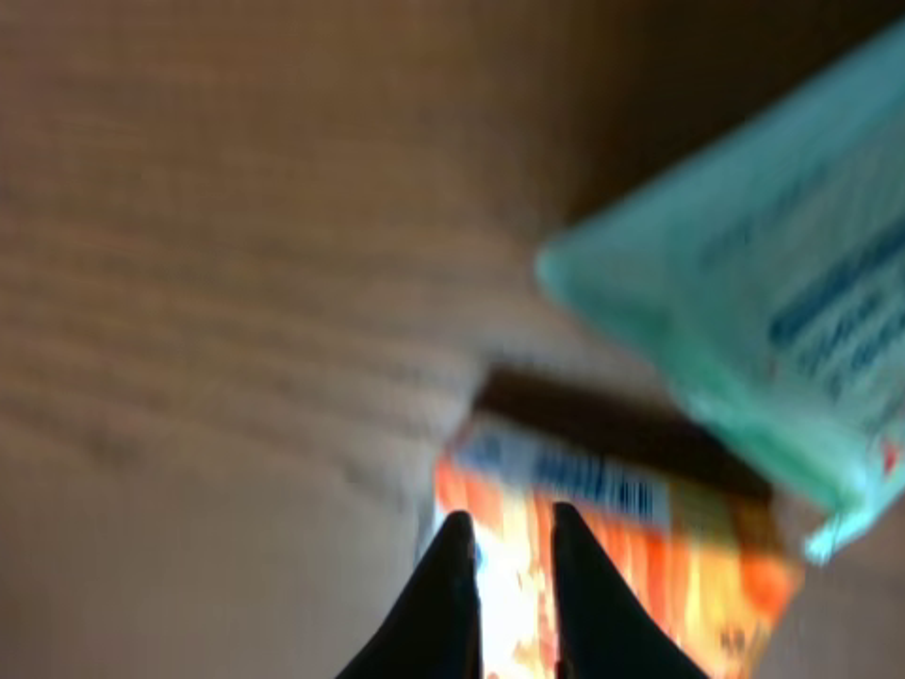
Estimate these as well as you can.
<question>Lateral offset, tool tip to the orange packet at (657, 510) in inches?</question>
<answer>1.2 inches to the right</answer>
<question>Estimate how much forward motion is left before the fingertips draw even with the orange packet at (657, 510). I need it in inches.</question>
<answer>Approximately 0.9 inches</answer>
